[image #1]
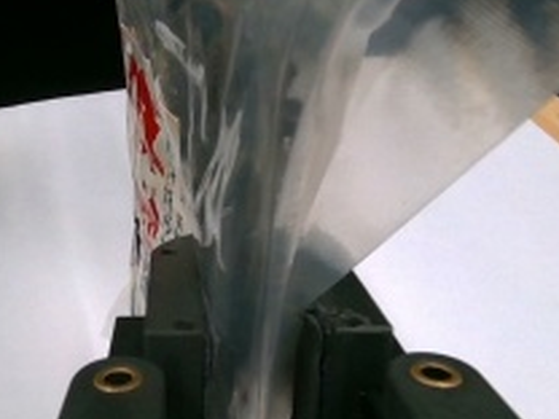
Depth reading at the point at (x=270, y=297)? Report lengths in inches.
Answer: 3 in.
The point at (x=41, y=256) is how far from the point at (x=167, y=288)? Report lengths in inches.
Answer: 13 in.
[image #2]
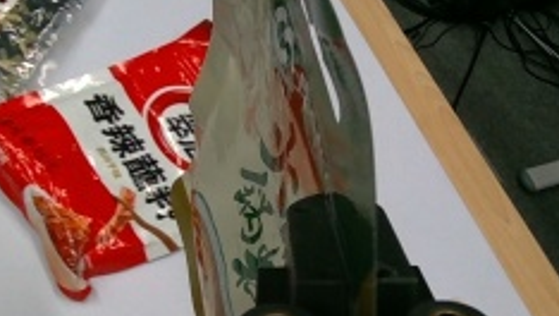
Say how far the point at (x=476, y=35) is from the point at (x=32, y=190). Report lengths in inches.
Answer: 68 in.
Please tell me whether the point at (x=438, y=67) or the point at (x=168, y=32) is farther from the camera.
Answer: The point at (x=438, y=67).
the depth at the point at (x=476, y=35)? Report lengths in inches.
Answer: 70 in.
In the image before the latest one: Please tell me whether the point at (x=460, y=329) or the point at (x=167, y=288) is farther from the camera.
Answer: The point at (x=460, y=329).
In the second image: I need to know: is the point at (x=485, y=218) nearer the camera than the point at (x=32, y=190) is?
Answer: No.
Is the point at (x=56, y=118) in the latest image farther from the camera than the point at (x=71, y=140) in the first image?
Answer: No.
